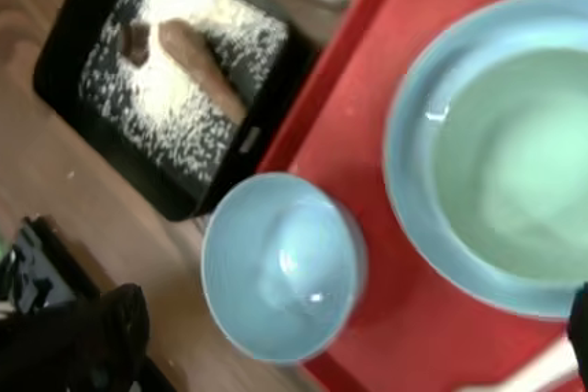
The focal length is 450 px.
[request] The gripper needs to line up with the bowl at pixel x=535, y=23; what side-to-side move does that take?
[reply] 109 mm to the right
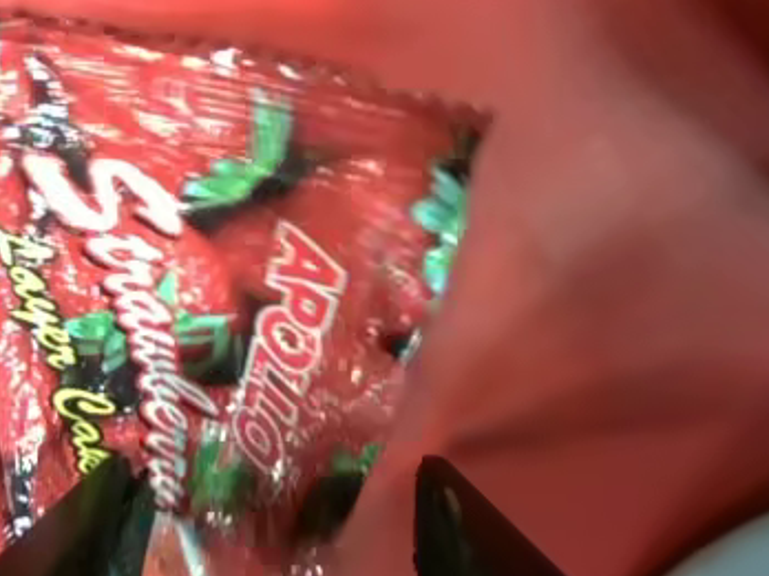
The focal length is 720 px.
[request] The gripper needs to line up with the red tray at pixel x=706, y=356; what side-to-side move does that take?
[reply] 61 mm to the right
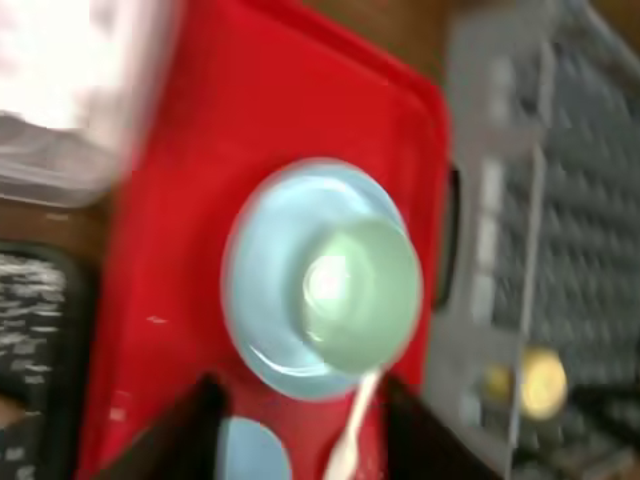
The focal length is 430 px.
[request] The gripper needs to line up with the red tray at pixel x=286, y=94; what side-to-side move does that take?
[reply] 13 mm to the left
